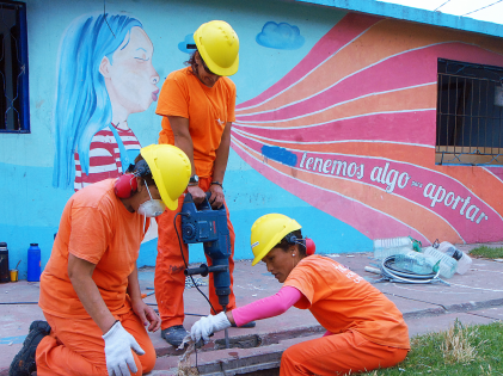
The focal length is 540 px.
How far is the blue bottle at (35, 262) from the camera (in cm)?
559.0
